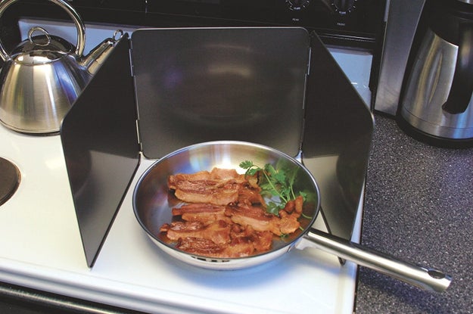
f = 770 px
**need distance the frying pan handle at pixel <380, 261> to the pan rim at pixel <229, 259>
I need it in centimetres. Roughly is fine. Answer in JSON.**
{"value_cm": 19}

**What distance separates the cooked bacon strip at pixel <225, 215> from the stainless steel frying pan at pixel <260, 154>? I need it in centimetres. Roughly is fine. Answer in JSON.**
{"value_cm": 15}

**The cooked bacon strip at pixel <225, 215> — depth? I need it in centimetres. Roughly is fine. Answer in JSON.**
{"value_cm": 108}

